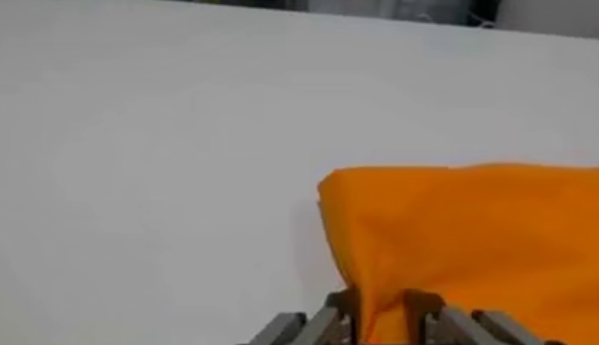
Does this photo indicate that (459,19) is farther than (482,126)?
Yes

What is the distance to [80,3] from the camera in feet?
1.672

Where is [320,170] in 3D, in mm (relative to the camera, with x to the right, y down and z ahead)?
(15, -1, 314)

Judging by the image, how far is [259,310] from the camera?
21.9 centimetres

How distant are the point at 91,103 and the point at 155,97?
4.2 centimetres

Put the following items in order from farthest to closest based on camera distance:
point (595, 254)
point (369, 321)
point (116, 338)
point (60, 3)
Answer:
point (60, 3) > point (595, 254) > point (369, 321) > point (116, 338)

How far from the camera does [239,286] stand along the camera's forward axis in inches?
9.08

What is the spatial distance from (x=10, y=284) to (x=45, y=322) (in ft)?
0.094

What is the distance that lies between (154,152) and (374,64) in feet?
0.803

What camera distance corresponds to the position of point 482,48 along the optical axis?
0.543 meters

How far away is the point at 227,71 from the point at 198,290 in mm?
238

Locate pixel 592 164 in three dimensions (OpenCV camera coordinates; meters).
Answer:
(0.233, -0.007, 0.354)

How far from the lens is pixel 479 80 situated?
466 mm

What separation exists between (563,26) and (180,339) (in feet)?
7.893

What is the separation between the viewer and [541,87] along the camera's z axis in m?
0.470

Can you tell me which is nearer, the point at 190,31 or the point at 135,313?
the point at 135,313

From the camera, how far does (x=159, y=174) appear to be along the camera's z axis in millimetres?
296

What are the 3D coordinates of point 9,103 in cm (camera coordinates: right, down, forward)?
(-19.3, -4.6, 34.6)

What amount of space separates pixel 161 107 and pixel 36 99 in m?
0.081

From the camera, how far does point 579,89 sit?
0.478 metres

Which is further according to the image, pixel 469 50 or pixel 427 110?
pixel 469 50

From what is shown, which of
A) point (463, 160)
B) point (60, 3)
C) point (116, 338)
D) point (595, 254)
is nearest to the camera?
point (116, 338)

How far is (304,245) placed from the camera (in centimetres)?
25.6
